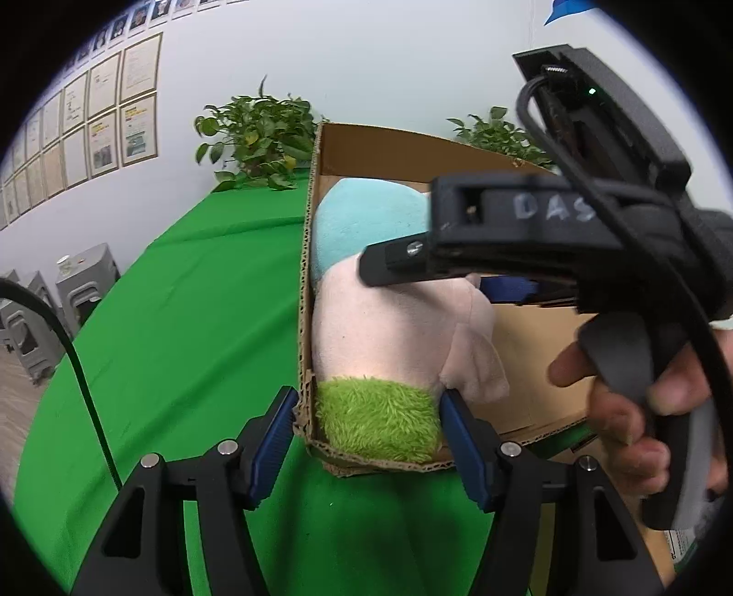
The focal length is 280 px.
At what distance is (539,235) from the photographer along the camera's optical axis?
6.1 centimetres

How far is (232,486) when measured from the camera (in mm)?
62

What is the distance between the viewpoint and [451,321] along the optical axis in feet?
0.42

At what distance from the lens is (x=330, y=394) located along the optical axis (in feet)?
0.37

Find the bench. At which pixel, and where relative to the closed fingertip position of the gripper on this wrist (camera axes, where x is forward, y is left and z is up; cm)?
[183, 321], offset (12.1, 19.5, 2.9)

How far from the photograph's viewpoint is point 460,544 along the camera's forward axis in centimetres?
12.9

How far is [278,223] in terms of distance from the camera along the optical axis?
0.43m

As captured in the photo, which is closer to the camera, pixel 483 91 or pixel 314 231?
pixel 314 231

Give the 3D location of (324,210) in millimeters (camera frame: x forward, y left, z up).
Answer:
(168, 28, 67)

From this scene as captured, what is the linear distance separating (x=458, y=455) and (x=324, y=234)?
0.436 feet

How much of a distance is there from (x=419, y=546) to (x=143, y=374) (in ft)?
0.86

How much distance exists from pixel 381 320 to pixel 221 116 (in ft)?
3.50

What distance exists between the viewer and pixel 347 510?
0.476 feet

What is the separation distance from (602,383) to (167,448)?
0.26 meters

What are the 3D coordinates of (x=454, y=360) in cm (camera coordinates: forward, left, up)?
(12.5, -4.0, -2.1)

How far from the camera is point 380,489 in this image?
6.25 inches

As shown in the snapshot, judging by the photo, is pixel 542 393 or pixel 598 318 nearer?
pixel 598 318

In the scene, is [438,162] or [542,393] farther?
[438,162]
